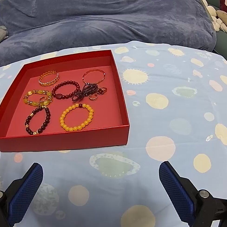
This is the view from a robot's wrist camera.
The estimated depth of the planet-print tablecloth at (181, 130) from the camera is 0.235 metres.
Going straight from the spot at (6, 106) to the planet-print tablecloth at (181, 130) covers 0.350 metres.
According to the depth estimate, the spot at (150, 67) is 0.367 metres from the camera.
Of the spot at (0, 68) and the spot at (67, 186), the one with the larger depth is the spot at (0, 68).
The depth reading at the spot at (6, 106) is 0.242 metres.
